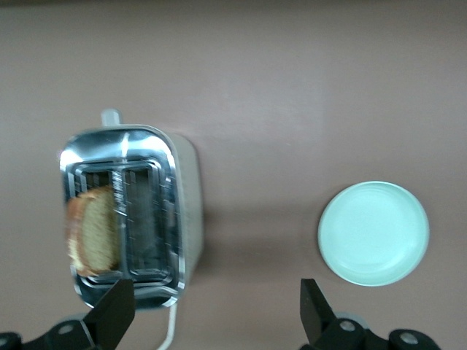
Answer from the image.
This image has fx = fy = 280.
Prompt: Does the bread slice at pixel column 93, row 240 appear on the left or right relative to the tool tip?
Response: left

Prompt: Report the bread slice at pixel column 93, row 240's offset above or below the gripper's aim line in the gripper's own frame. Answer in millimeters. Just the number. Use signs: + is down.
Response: 29

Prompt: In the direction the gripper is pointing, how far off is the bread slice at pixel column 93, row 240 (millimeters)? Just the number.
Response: 177

